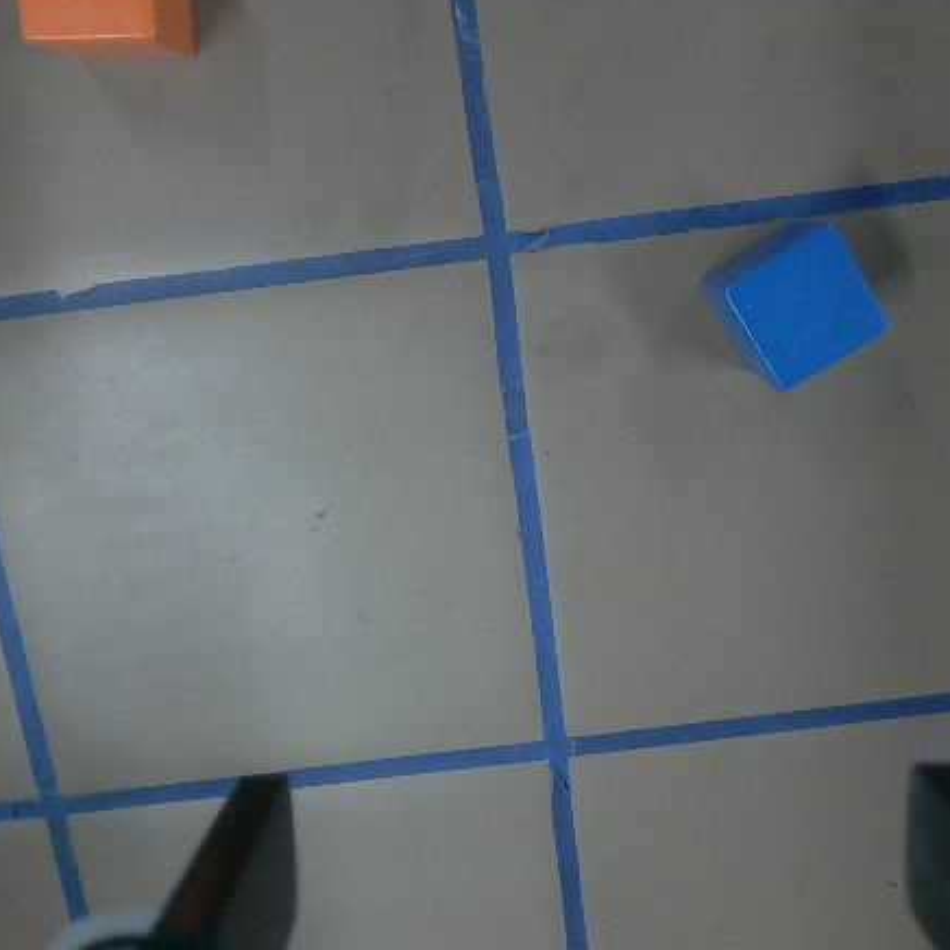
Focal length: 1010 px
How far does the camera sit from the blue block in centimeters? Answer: The camera is 39.2 cm from the blue block.
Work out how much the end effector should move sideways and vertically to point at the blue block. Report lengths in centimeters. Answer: Needs 9.5 cm right and 7.8 cm up to point at the blue block.
